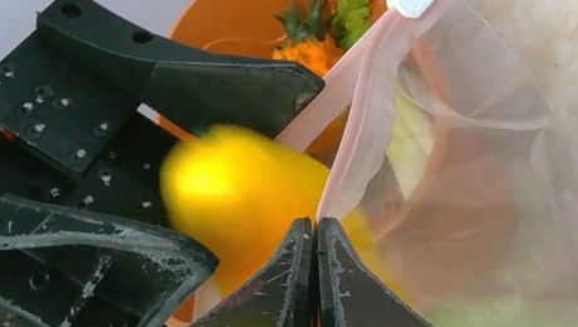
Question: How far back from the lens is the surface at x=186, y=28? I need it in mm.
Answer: 622 mm from the camera.

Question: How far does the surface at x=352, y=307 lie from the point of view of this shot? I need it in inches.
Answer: Around 3.4 in.

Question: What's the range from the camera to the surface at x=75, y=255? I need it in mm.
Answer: Maybe 173 mm.

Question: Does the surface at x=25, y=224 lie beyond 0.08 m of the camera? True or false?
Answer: true

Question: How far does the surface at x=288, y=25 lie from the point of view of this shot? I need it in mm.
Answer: Estimated at 584 mm.

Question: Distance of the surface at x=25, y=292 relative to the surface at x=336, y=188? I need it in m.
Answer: Best guess: 0.106 m.

